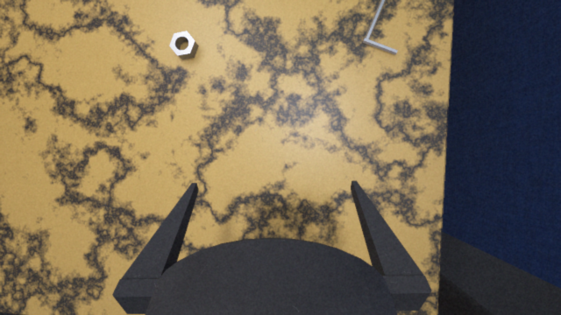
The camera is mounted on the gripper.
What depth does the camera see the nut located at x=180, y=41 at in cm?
23.9

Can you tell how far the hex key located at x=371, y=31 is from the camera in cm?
22.8

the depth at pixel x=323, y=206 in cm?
23.2

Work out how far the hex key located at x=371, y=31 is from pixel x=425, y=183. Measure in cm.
13.5

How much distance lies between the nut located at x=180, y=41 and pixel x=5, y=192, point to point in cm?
21.4

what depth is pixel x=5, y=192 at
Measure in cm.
25.2

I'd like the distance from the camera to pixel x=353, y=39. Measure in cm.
23.3

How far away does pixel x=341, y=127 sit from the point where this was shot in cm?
23.2

